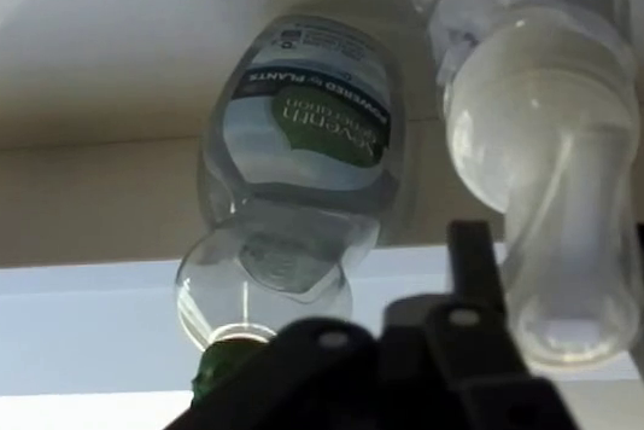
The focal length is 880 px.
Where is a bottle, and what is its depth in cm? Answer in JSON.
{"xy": [304, 134], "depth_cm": 37.0}
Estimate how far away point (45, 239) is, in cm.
44.5
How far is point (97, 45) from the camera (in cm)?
46.4
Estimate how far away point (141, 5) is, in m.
0.448
